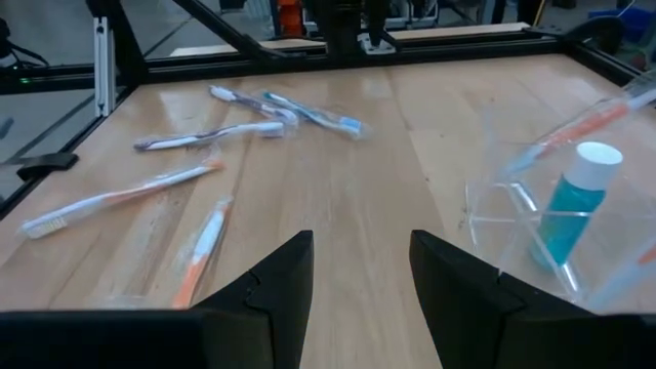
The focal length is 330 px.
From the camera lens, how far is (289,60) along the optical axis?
55.2 centimetres

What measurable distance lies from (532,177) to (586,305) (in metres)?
0.14

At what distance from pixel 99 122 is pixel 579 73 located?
703mm

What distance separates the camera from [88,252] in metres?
0.28

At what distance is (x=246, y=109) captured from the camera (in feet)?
1.54

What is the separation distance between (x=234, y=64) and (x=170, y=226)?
35.6 centimetres

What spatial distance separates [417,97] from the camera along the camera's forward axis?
1.510ft

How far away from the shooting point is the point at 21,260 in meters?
0.28

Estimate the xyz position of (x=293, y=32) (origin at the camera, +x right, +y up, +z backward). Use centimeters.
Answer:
(-27.7, 118.3, -253.9)

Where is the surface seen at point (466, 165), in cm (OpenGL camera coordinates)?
(14.1, 2.1, -34.0)

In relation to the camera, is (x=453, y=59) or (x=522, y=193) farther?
(x=453, y=59)

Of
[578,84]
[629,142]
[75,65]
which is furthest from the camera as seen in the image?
[75,65]

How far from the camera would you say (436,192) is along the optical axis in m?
0.31

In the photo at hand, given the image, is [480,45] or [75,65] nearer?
[480,45]

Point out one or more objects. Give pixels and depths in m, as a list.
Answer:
- orange handle (584,122): 0.225 m
- white cap (598,158): 0.183 m

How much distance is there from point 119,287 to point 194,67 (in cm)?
42.8

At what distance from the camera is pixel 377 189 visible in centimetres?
32.1

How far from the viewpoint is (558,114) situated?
1.323 feet
